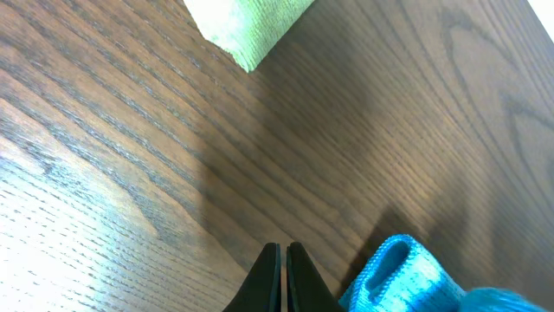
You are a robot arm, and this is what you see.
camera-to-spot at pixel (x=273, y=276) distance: 2.8 inches
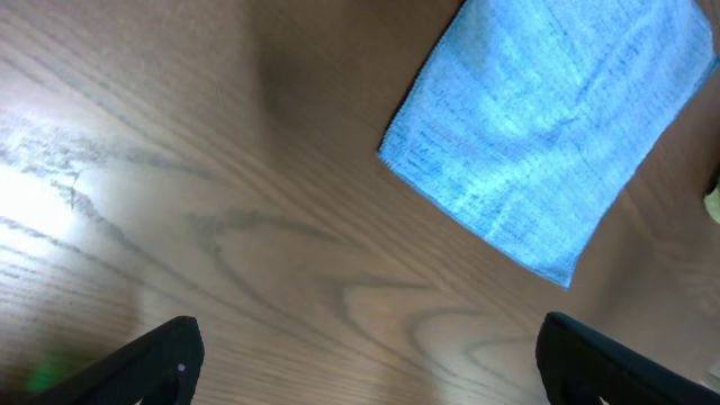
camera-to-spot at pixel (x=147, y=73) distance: 7.8 inches
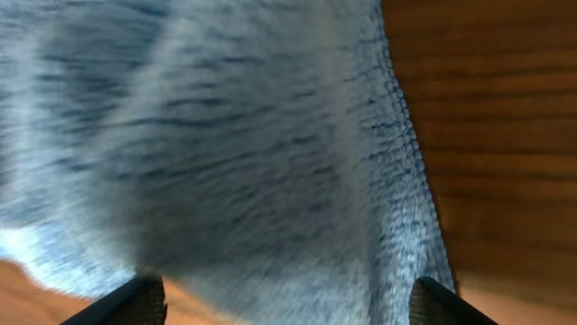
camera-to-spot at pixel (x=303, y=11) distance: 4.0 inches
